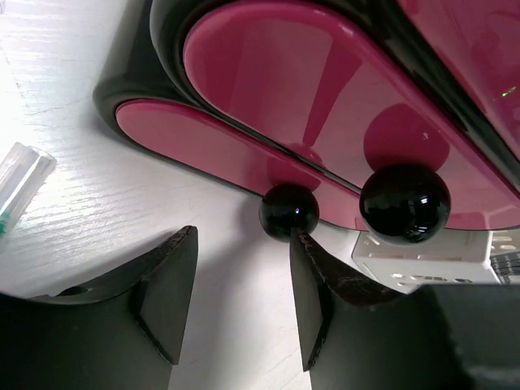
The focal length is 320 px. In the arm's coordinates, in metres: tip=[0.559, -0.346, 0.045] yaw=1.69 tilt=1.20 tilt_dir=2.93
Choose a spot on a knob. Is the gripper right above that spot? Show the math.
Knob: at (405, 203)
Going straight down, the gripper lands at: (208, 237)
Offset right in the image ≈ 0.015 m
Offset up in the image ≈ 0.006 m
Image right, in the arm's axes = (cos(yaw), sin(yaw)) = (cos(1.69), sin(1.69)) = (-0.119, 0.993)
Image up, in the arm's axes = (-sin(yaw), cos(yaw)) = (-0.993, -0.119)
Move = offset right * image right + offset up * image up = 0.015 * (-0.119, 0.993) + 0.006 * (-0.993, -0.119) = (-0.008, 0.014) m
Target = tip + move = (0.559, -0.346) + (-0.008, 0.014) = (0.551, -0.332) m
Distance to move = sqrt((-0.008)^2 + 0.014^2) = 0.016 m
Lined up (within 0.02 m)? 0.016 < 0.02, so yes
